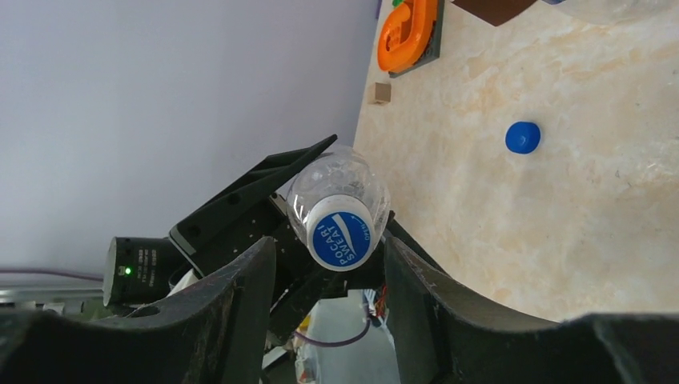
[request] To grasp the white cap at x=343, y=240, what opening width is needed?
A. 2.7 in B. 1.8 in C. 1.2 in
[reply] C. 1.2 in
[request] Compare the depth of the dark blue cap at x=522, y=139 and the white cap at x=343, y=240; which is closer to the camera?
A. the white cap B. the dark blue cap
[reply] A. the white cap
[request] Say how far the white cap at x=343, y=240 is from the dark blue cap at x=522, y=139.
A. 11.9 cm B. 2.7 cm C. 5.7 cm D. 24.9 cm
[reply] D. 24.9 cm
